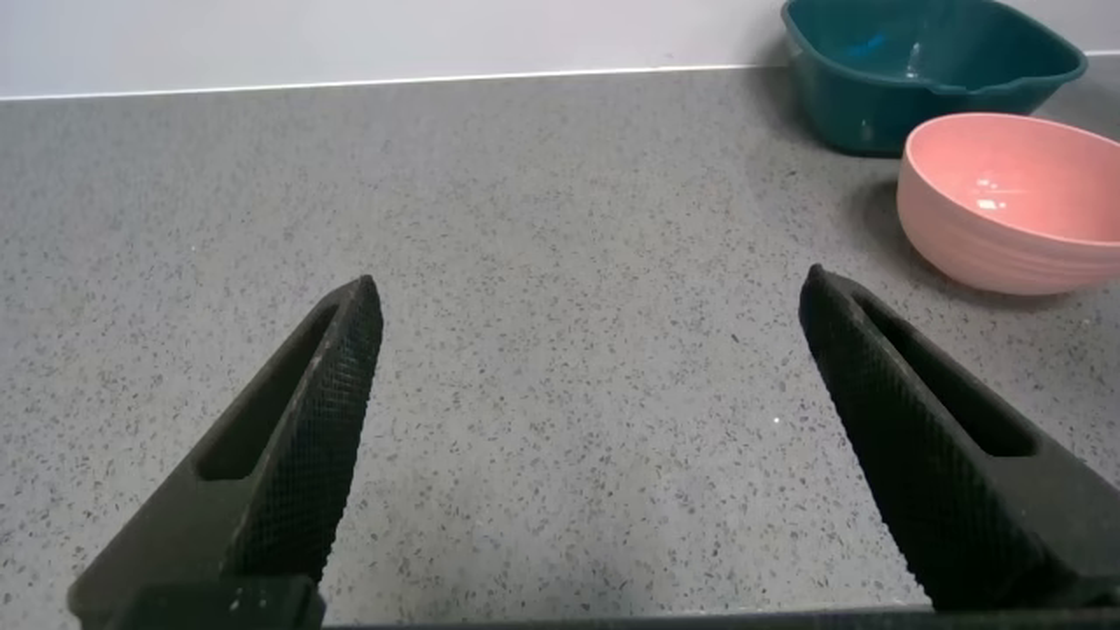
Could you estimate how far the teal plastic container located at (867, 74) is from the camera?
Roughly 0.565 m
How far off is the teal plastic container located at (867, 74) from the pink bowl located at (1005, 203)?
Roughly 0.244 m
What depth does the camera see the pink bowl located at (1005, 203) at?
Roughly 0.385 m
